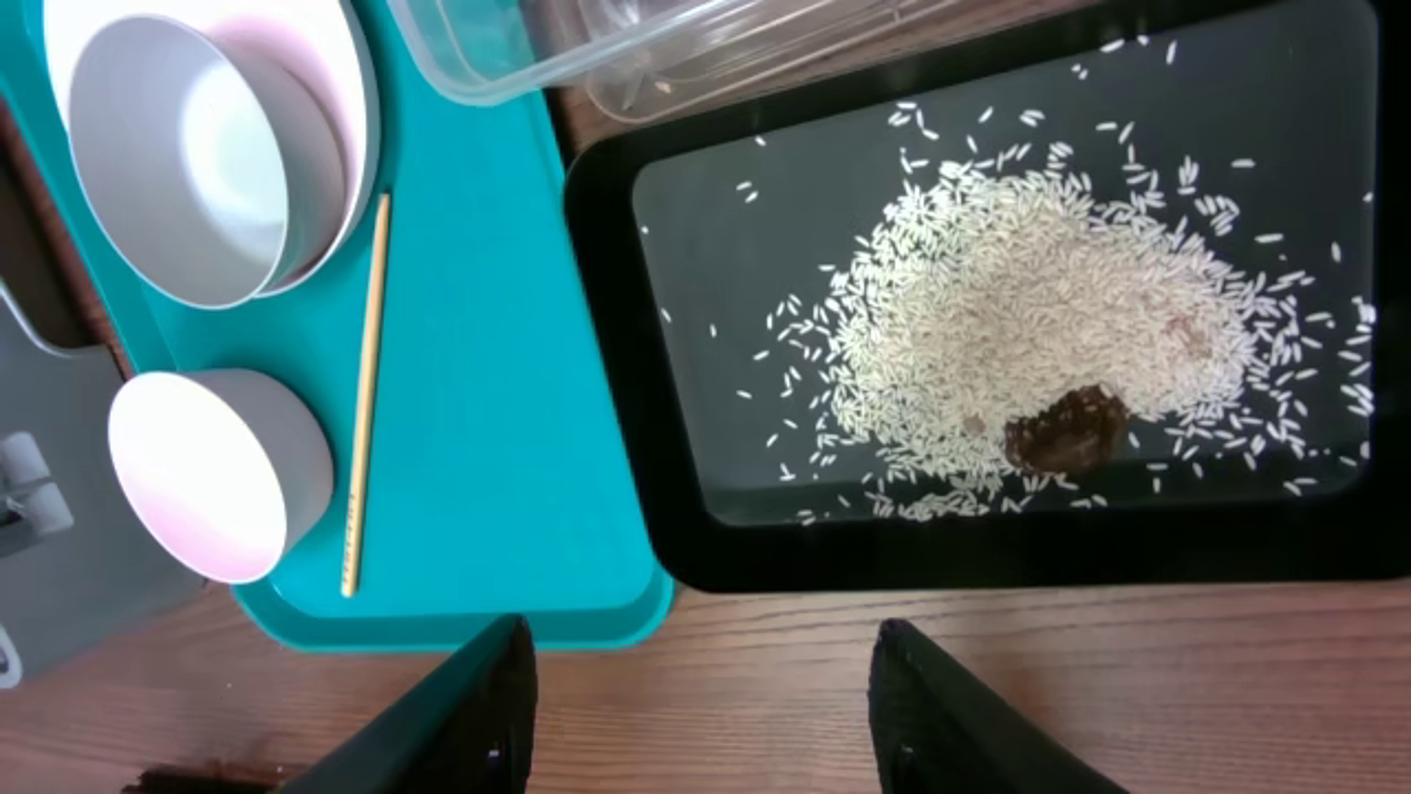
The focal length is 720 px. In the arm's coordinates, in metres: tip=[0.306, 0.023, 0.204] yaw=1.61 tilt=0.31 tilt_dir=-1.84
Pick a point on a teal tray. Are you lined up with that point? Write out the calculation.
Teal tray: pixel (508, 532)
Going straight down, the gripper lands at: (856, 317)
Offset right in the picture ~ -0.168 m
Offset up in the picture ~ -0.129 m
Picture right, in the arm's axes = (cos(yaw), sin(yaw)) = (cos(1.61), sin(1.61)) = (-0.039, 0.999)
Picture up, in the arm's axes = (-sin(yaw), cos(yaw)) = (-0.999, -0.039)
Move = offset right * picture right + offset up * picture up = -0.168 * (-0.039, 0.999) + (-0.129) * (-0.999, -0.039) = (0.135, -0.163) m
Target = tip + move = (0.306, 0.023) + (0.135, -0.163) = (0.441, -0.140) m
Distance to move = sqrt(0.135**2 + (-0.163)**2) = 0.212 m
Lined up (within 0.02 m)? 0.212 >= 0.02, so no
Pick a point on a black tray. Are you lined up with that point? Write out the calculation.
Black tray: pixel (1231, 537)
Going straight down, the gripper lands at: (856, 317)
Offset right in the picture ~ 0.141 m
Offset up in the picture ~ -0.068 m
Picture right, in the arm's axes = (cos(yaw), sin(yaw)) = (cos(1.61), sin(1.61)) = (-0.039, 0.999)
Picture up, in the arm's axes = (-sin(yaw), cos(yaw)) = (-0.999, -0.039)
Move = offset right * picture right + offset up * picture up = 0.141 * (-0.039, 0.999) + (-0.068) * (-0.999, -0.039) = (0.062, 0.144) m
Target = tip + move = (0.306, 0.023) + (0.062, 0.144) = (0.368, 0.167) m
Distance to move = sqrt(0.062**2 + 0.144**2) = 0.157 m
Lined up (within 0.02 m)? 0.157 >= 0.02, so no
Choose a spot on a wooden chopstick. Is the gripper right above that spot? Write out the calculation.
Wooden chopstick: pixel (384, 206)
Going straight down, the gripper lands at: (856, 317)
Offset right in the picture ~ -0.218 m
Offset up in the picture ~ 0.037 m
Picture right, in the arm's axes = (cos(yaw), sin(yaw)) = (cos(1.61), sin(1.61)) = (-0.039, 0.999)
Picture up, in the arm's axes = (-sin(yaw), cos(yaw)) = (-0.999, -0.039)
Move = offset right * picture right + offset up * picture up = -0.218 * (-0.039, 0.999) + 0.037 * (-0.999, -0.039) = (-0.028, -0.219) m
Target = tip + move = (0.306, 0.023) + (-0.028, -0.219) = (0.278, -0.196) m
Distance to move = sqrt((-0.028)**2 + (-0.219)**2) = 0.221 m
Lined up (within 0.02 m)? 0.221 >= 0.02, so no
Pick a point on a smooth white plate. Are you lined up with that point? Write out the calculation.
Smooth white plate: pixel (300, 31)
Going straight down, the gripper lands at: (856, 317)
Offset right in the picture ~ -0.248 m
Offset up in the picture ~ 0.110 m
Picture right, in the arm's axes = (cos(yaw), sin(yaw)) = (cos(1.61), sin(1.61)) = (-0.039, 0.999)
Picture up, in the arm's axes = (-sin(yaw), cos(yaw)) = (-0.999, -0.039)
Move = offset right * picture right + offset up * picture up = -0.248 * (-0.039, 0.999) + 0.110 * (-0.999, -0.039) = (-0.100, -0.252) m
Target = tip + move = (0.306, 0.023) + (-0.100, -0.252) = (0.206, -0.229) m
Distance to move = sqrt((-0.100)**2 + (-0.252)**2) = 0.271 m
Lined up (within 0.02 m)? 0.271 >= 0.02, so no
